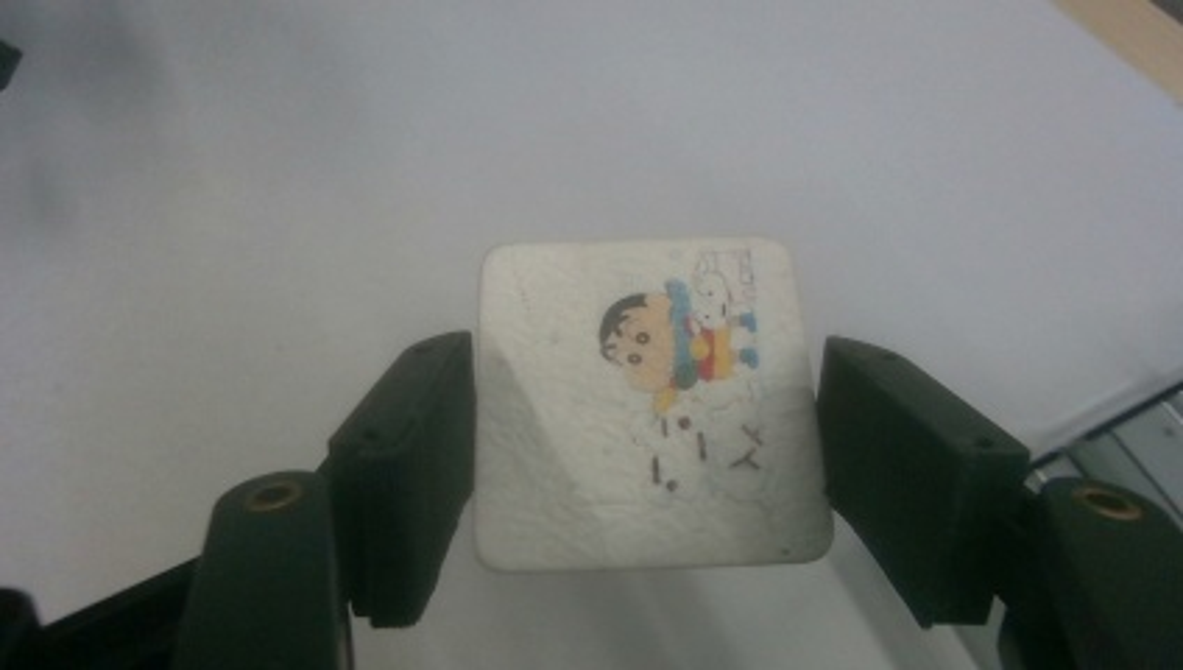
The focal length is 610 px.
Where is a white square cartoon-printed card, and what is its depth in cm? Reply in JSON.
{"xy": [643, 406], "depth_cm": 9.0}
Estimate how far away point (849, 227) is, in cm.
21.3
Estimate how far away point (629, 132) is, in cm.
22.4
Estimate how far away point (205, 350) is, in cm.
17.4
